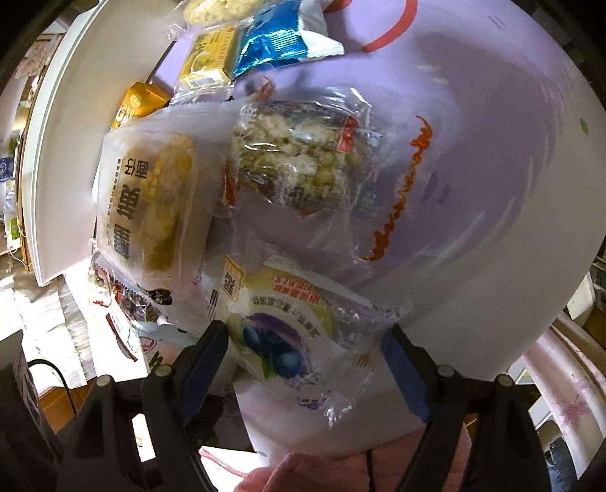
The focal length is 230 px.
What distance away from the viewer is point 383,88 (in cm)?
9.0

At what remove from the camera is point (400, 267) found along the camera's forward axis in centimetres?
11.6

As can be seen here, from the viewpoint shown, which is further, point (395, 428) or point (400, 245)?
point (395, 428)

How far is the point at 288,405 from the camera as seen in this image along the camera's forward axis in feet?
0.567

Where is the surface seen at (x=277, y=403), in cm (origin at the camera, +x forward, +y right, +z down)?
(17.5, -2.3, 12.5)

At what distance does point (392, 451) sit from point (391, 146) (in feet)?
0.804

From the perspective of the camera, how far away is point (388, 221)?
0.363ft

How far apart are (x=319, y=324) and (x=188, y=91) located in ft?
0.580

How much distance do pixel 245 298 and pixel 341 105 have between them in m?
0.106

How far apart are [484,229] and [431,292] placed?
0.154 feet

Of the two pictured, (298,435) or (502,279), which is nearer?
(502,279)

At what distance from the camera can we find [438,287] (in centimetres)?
11.2

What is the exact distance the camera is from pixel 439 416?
47mm

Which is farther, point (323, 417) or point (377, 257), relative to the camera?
point (323, 417)

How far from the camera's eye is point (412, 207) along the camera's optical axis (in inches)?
4.14

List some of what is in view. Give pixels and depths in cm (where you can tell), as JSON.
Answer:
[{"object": "blueberry pastry packet", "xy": [299, 337], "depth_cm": 9.0}, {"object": "puffed-rice packet", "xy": [299, 159]}, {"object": "blue foil packet", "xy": [280, 41]}]

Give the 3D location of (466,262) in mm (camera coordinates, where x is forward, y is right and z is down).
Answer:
(103, 88, 1)

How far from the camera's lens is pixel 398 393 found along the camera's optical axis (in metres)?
0.138
